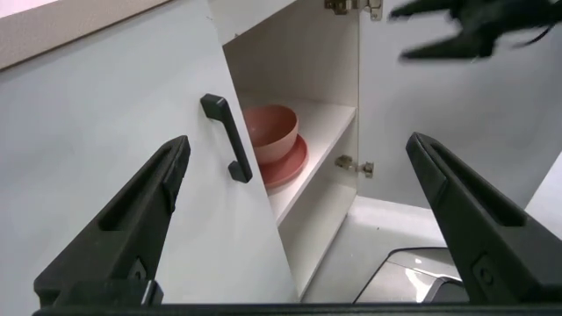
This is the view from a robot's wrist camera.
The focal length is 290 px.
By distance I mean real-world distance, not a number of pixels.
Straight-line distance, point column 532, row 136 to point column 524, row 267?
Answer: 25.7 in.
Straight-line distance, point column 38, row 122 to point column 43, row 259?
Answer: 3.1 in.
Straight-line distance, point column 342, row 119 to point column 442, row 196?
Answer: 21.6 in.
Say which is more distant from the camera: point column 225, row 20 or point column 43, row 259.
Answer: Point column 225, row 20.
